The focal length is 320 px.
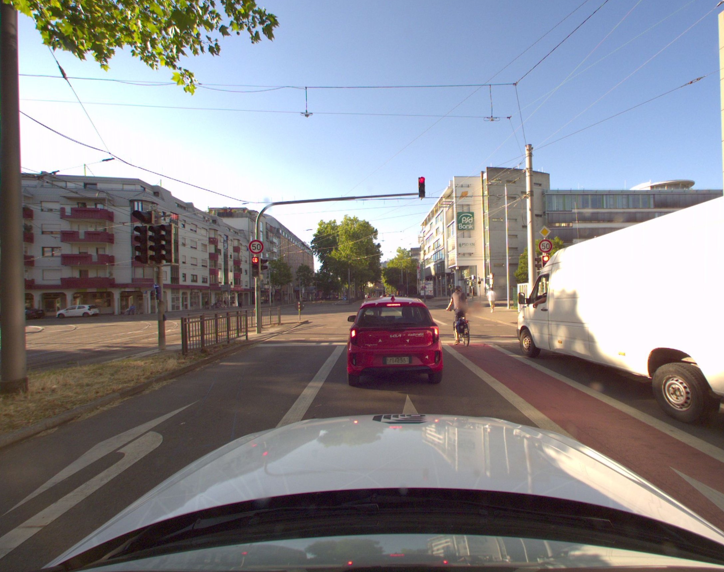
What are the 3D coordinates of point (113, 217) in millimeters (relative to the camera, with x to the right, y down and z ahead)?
(-30972, -8453, 44644)

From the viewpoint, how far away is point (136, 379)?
5973 mm

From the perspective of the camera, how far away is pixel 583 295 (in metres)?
5.28

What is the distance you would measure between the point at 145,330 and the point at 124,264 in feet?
103

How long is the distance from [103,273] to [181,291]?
32.4ft

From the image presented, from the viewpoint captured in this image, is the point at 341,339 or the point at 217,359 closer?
the point at 217,359

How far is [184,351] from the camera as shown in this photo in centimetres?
884

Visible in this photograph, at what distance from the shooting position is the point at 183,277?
176 ft

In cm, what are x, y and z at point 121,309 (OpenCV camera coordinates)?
(-3512, 348, 5198)

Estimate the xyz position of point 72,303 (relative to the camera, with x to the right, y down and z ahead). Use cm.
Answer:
(-3548, 217, 4420)

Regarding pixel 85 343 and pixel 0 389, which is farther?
pixel 85 343

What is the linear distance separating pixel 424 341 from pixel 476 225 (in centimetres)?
6531

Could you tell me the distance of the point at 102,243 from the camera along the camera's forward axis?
43.5 m

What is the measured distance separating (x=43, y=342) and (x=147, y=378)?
12851mm

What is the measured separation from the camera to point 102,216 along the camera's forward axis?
43207mm

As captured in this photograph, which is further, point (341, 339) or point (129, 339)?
point (129, 339)

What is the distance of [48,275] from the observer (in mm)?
43835

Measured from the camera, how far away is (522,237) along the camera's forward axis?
6025cm

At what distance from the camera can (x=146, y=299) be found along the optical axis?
4475 cm

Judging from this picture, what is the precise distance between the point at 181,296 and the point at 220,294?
28.1 ft

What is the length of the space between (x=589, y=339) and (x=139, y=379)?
25.5 feet

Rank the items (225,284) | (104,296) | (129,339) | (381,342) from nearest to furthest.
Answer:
(381,342) < (129,339) < (104,296) < (225,284)

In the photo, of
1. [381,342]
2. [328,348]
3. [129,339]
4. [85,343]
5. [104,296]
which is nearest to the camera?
[381,342]
